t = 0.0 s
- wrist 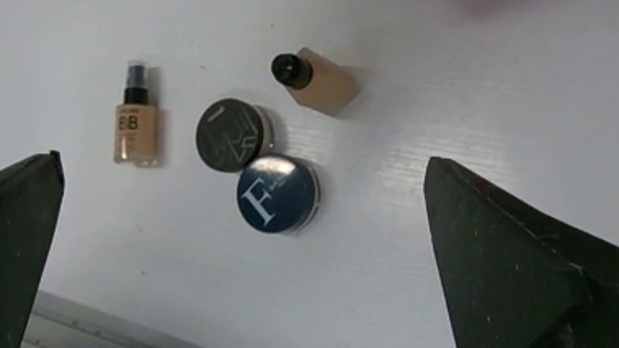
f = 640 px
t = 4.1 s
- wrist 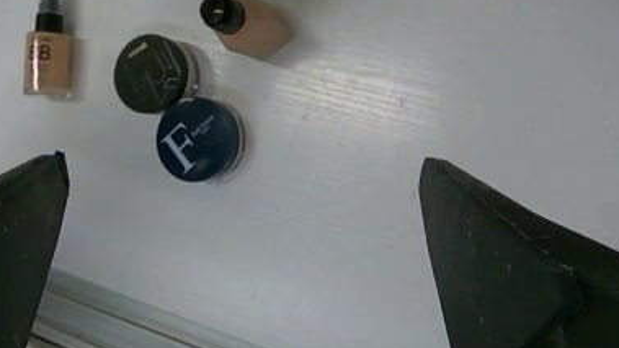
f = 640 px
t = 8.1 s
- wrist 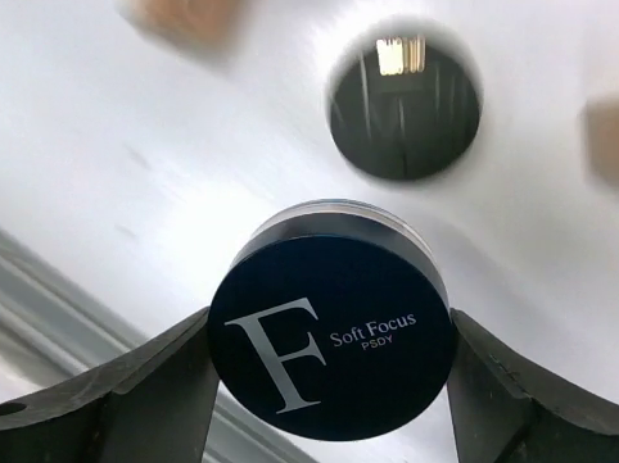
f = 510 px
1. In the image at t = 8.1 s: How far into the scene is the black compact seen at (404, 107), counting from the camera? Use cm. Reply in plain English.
The black compact seen at (404, 107) appears at a camera distance of 19.1 centimetres.
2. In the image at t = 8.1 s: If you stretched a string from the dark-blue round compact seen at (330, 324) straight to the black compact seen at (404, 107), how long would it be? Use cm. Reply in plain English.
Straight-line distance, the dark-blue round compact seen at (330, 324) to the black compact seen at (404, 107): 10.3 centimetres.
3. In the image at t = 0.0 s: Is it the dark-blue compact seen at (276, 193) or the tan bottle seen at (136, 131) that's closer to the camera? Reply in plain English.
Between the dark-blue compact seen at (276, 193) and the tan bottle seen at (136, 131), the one that comes first in depth is the dark-blue compact.
